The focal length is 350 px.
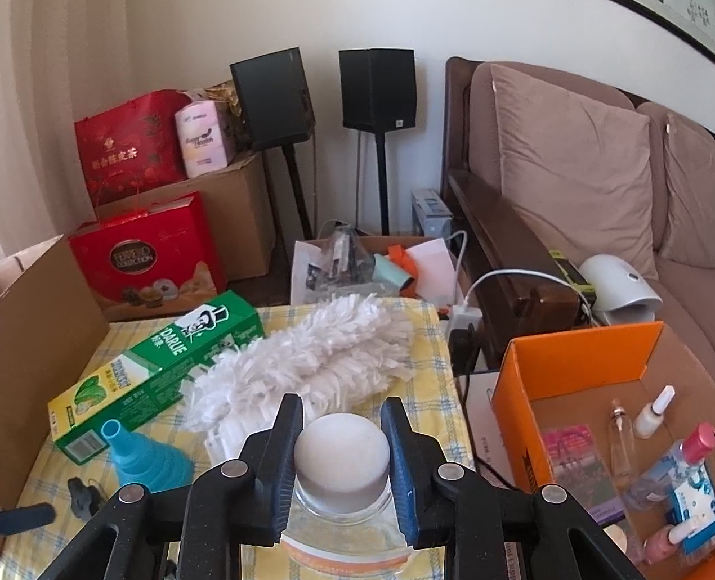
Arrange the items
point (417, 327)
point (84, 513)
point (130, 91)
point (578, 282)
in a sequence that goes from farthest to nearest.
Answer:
point (130, 91) > point (578, 282) > point (417, 327) > point (84, 513)

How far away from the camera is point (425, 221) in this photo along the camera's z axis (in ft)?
2.836

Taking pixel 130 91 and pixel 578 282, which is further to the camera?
pixel 130 91

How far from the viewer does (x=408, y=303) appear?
0.375 meters

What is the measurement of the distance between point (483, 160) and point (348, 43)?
0.505 m

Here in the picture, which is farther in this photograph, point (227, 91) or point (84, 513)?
point (227, 91)

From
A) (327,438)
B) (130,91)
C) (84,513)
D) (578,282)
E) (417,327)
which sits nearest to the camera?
(327,438)

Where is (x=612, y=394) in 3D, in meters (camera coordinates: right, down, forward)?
(0.319, 0.122, 0.330)

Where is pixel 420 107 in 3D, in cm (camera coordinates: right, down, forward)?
(19.3, -55.4, 93.0)

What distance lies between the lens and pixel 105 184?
1.899 feet

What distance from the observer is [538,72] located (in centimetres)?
71.9

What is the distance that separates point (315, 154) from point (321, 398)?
0.883 meters

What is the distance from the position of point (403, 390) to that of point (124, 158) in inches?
27.32

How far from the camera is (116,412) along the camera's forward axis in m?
0.228

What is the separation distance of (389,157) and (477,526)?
106.6 cm

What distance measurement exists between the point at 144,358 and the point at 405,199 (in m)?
0.959

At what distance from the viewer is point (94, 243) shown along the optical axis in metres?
0.560

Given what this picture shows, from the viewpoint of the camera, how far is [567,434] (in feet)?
0.982

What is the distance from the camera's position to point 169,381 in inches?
10.37

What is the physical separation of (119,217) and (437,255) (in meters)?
0.689

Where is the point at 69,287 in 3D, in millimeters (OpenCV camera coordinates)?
(-329, -9, 296)

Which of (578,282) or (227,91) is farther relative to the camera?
(227,91)

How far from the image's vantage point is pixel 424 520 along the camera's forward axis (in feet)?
0.199
